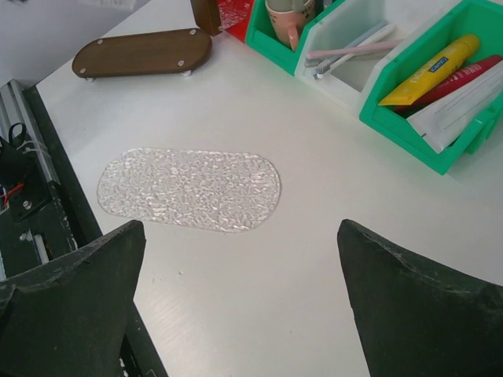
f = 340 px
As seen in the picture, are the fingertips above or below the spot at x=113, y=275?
The fingertips appear above the spot at x=113, y=275 in the picture.
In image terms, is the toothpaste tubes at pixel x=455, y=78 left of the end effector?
no
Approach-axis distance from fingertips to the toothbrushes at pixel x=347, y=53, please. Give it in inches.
13.4 inches or so.
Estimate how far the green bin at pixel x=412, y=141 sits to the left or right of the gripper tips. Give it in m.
0.188 meters to the right, more or less.
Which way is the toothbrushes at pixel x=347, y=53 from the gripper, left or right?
Right!
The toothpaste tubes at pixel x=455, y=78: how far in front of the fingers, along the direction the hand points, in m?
0.268 meters ahead.
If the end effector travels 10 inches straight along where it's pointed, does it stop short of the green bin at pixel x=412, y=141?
no
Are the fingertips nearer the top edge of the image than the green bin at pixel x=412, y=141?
No.
